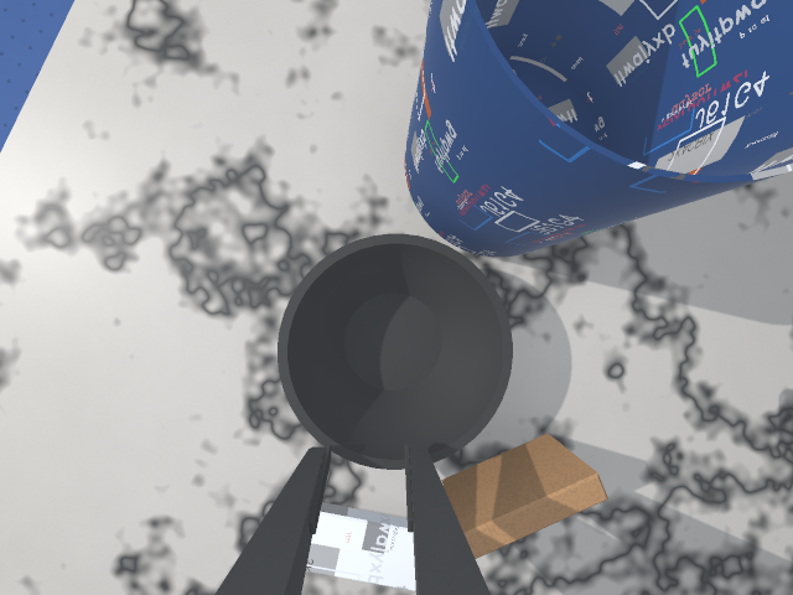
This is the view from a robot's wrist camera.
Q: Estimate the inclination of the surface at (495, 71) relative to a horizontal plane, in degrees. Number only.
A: 90
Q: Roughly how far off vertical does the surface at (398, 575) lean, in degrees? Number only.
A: 90
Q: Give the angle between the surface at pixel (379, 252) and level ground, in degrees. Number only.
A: 69
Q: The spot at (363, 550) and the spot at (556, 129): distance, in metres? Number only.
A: 0.165
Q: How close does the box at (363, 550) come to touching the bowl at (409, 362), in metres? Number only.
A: 0.040
